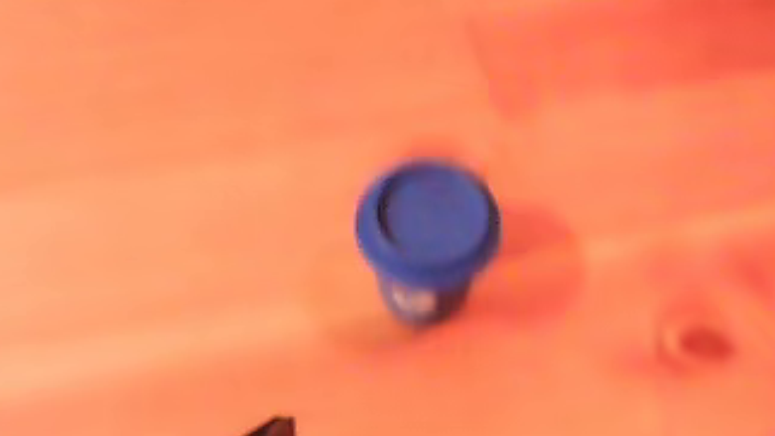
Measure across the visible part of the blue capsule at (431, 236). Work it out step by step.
Physical size ≈ 3.5 cm
Endpoints: (372, 266), (497, 204)
Apparent size = √((497 - 372)² + (266 - 204)²) = 140 px
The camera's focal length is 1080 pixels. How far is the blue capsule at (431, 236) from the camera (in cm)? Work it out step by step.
Depth = focal length · physical size / apparent size = 1080 · 3.5 / 140 = 27.0 cm
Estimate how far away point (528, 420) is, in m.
0.290
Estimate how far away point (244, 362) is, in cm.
29.0
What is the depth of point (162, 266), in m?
0.301
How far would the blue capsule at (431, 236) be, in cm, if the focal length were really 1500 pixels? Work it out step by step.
Depth = focal length · physical size / apparent size = 1500 · 3.5 / 140 = 37.5 cm
